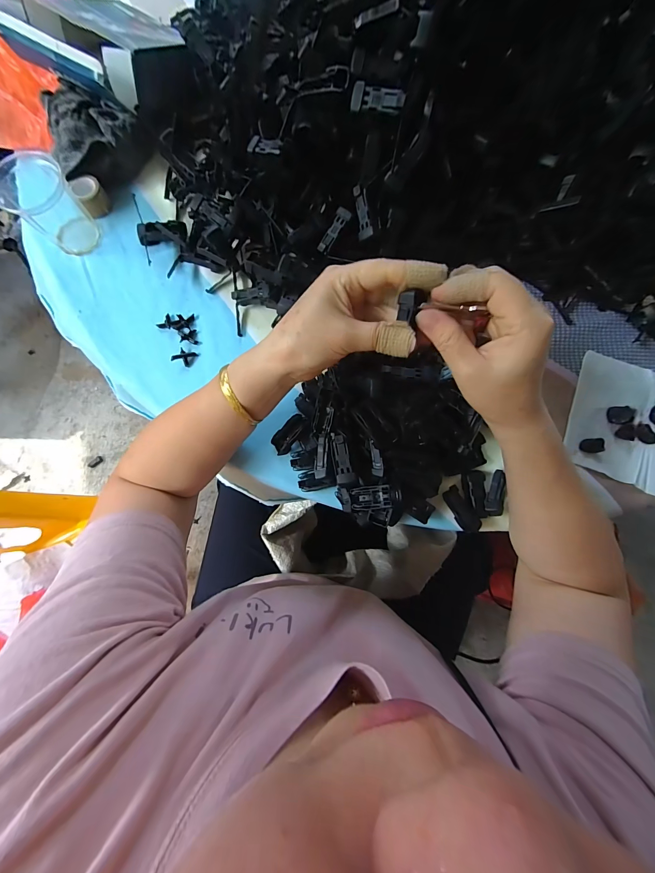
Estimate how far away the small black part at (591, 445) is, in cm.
33.8
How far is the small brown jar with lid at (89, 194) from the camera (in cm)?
38.5
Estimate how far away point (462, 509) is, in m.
0.320
